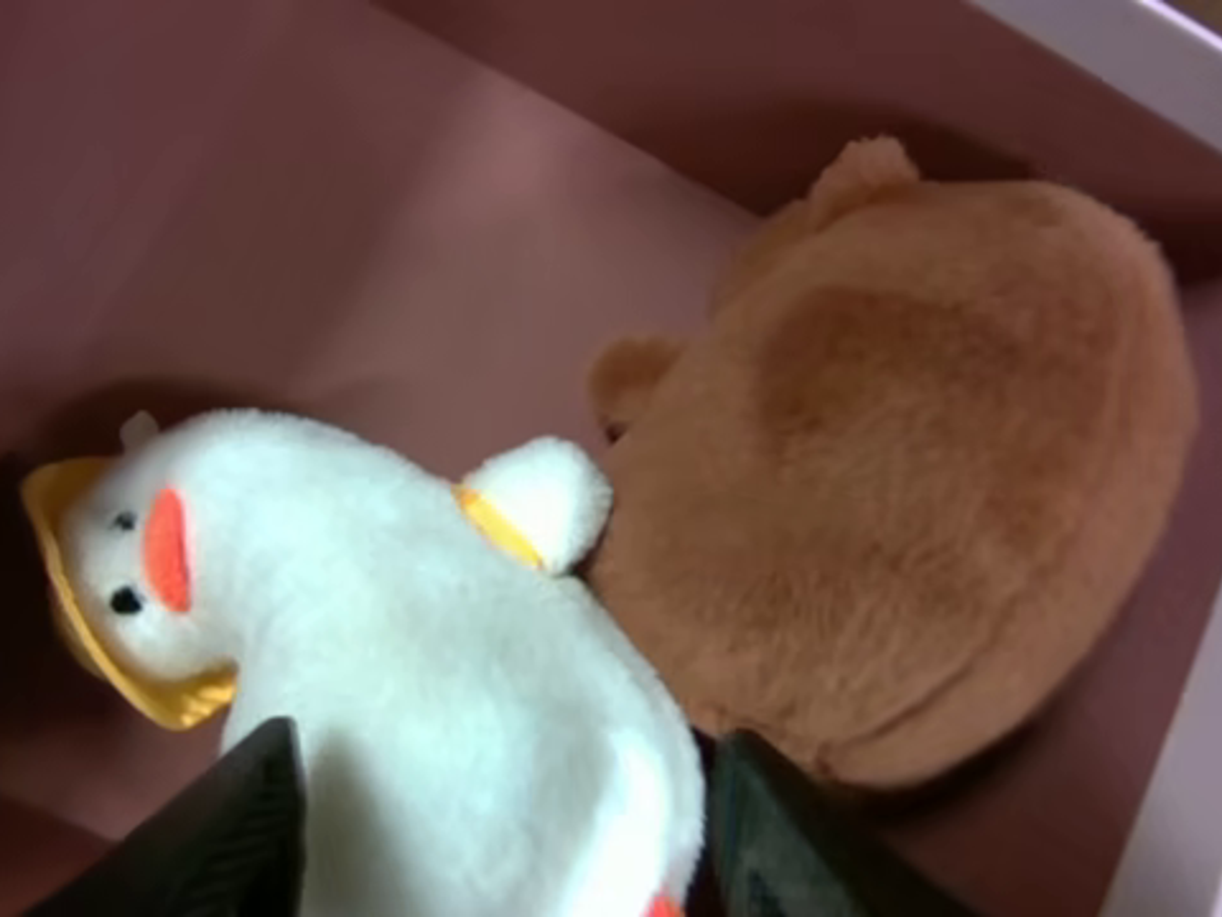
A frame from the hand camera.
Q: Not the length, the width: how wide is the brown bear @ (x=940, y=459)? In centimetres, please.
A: roughly 9.4 cm
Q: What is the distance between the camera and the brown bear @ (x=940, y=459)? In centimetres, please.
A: roughly 11.2 cm
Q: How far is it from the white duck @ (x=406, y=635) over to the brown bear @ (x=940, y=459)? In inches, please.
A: roughly 3.1 in
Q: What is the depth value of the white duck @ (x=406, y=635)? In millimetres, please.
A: roughly 117 mm
